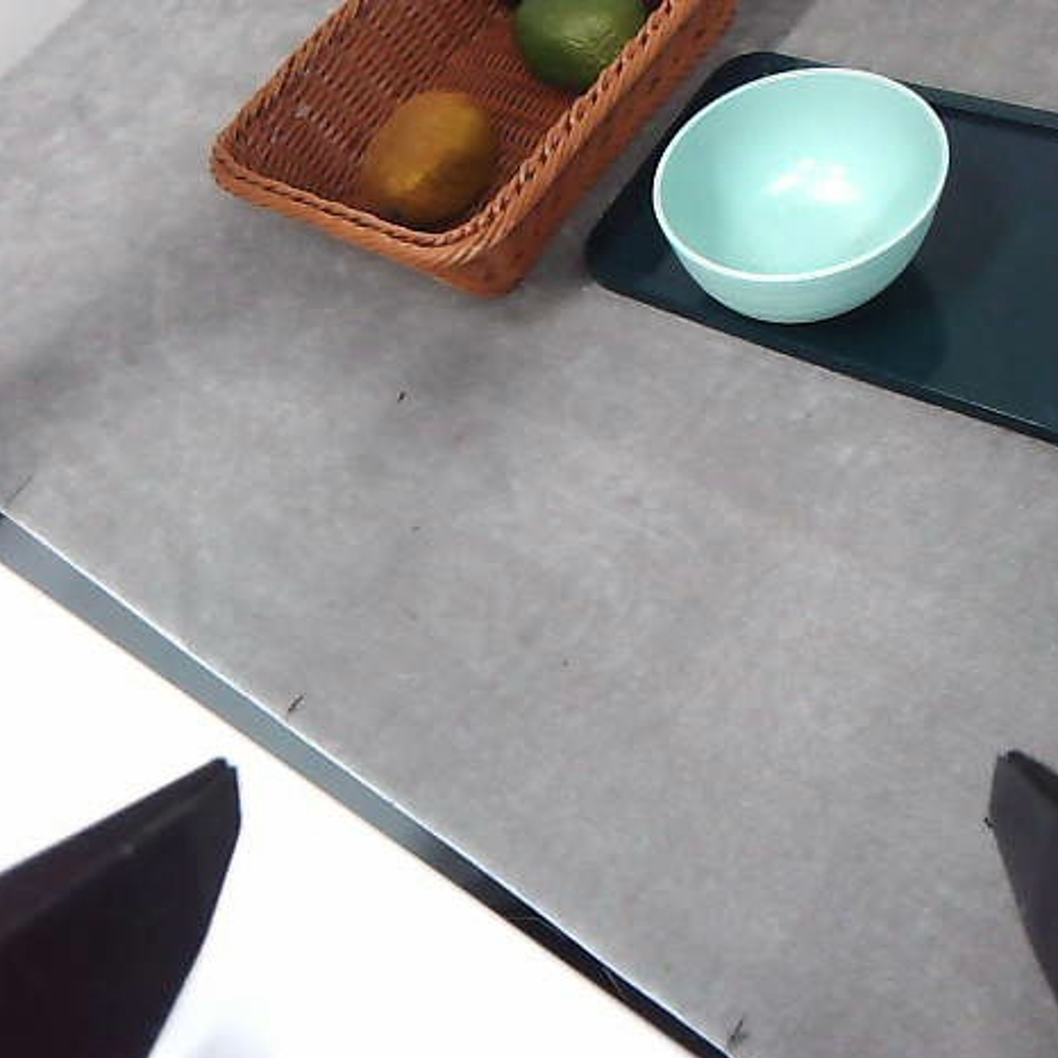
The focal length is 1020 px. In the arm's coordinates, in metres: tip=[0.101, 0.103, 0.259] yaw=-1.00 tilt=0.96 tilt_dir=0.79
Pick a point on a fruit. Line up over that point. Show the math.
Fruit: at (427, 164)
Going straight down, the gripper lands at: (841, 1032)
Error right in the image ~ -0.150 m
Error up in the image ~ 0.379 m
Image right, in the arm's axes = (cos(yaw), sin(yaw)) = (cos(-1.00), sin(-1.00)) = (0.540, -0.841)
Image up, in the arm's axes = (-sin(yaw), cos(yaw)) = (0.841, 0.540)
Move = error right * image right + error up * image up = -0.150 * (0.540, -0.841) + 0.379 * (0.841, 0.540) = (0.238, 0.331) m
New position = tip + move = (0.101, 0.103) + (0.238, 0.331) = (0.339, 0.434) m
Length of the move = sqrt(0.238**2 + 0.331**2) = 0.408 m
Lined up already (within 0.02 m)? 0.408 >= 0.02, so no
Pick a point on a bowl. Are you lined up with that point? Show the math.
Bowl: at (795, 191)
Going straight down, the gripper lands at: (841, 1032)
Error right in the image ~ 0.019 m, ignoring height (the point only appears left of the landing spot because of the viewpoint)
Error up in the image ~ 0.352 m
Image right, in the arm's axes = (cos(yaw), sin(yaw)) = (cos(-1.00), sin(-1.00)) = (0.540, -0.841)
Image up, in the arm's axes = (-sin(yaw), cos(yaw)) = (0.841, 0.540)
Move = error right * image right + error up * image up = 0.019 * (0.540, -0.841) + 0.352 * (0.841, 0.540) = (0.306, 0.174) m
New position = tip + move = (0.101, 0.103) + (0.306, 0.174) = (0.407, 0.277) m
Length of the move = sqrt(0.306**2 + 0.174**2) = 0.352 m
Lined up (within 0.02 m)? 0.352 >= 0.02, so no
